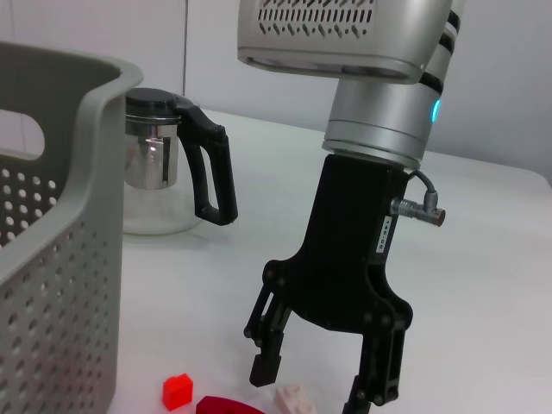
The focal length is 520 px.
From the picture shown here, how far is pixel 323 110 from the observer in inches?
34.44

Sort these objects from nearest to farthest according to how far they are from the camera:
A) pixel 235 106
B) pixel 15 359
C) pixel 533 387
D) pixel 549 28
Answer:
1. pixel 15 359
2. pixel 533 387
3. pixel 549 28
4. pixel 235 106

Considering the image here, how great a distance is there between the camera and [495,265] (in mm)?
529

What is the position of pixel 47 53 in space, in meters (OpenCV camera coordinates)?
(-0.113, -0.080, 0.269)

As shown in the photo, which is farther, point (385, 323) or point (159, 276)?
point (159, 276)

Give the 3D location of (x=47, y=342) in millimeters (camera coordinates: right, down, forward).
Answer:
(-86, 51, 204)

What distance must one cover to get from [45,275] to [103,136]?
0.058m

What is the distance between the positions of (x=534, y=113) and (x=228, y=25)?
1.622 feet

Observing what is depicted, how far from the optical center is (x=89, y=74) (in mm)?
264

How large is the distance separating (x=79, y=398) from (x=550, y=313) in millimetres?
396

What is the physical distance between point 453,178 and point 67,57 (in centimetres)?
59.7

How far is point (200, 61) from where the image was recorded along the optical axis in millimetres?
876

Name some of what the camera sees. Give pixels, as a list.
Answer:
- clear glass pitcher [168, 172]

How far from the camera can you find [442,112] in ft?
2.755

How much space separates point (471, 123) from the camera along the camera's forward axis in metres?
0.839

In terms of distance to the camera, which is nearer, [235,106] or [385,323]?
[385,323]

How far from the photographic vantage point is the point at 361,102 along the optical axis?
0.837 ft

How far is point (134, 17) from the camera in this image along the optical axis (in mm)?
827
